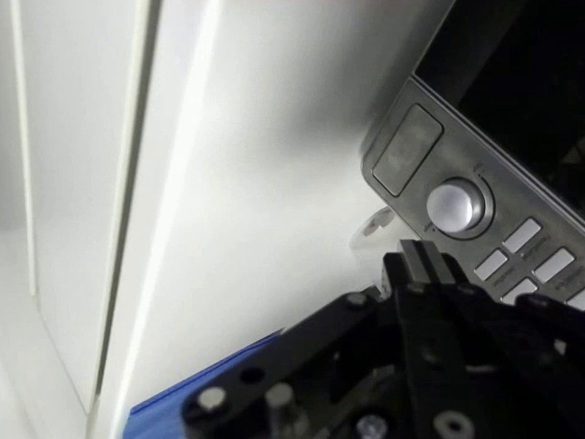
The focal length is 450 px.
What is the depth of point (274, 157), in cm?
28.2
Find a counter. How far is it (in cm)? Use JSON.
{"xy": [225, 242], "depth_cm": 32.1}
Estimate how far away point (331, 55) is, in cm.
24.6
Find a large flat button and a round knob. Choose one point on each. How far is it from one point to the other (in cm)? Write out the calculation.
Large flat button: pixel (408, 150), depth ≈ 28.9 cm
Round knob: pixel (455, 207), depth ≈ 26.4 cm
Offset in the image plane ≈ 4.4 cm
Depth offset = 28.9 − 26.4 = 2.5 cm
Total distance = √(offset in the image plane² + depth offset²) = √(4.4² + 2.5²) = 5.1 cm
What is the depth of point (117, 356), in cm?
38.0
